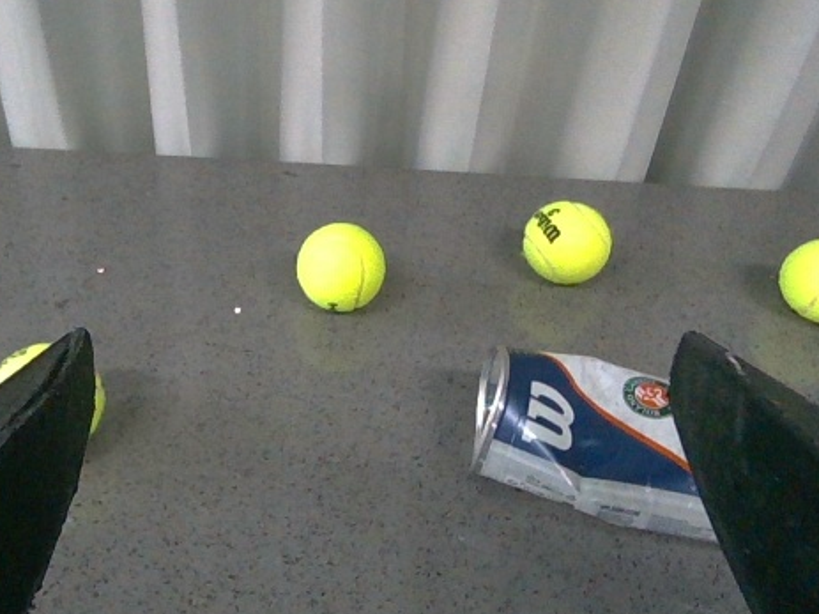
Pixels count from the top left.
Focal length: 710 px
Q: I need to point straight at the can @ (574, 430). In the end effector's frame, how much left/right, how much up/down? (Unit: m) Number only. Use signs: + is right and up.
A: 0.134, -0.225
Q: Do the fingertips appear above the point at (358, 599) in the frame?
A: yes
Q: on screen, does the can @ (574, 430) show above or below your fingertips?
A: below
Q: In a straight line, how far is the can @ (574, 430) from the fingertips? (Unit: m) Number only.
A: 0.326
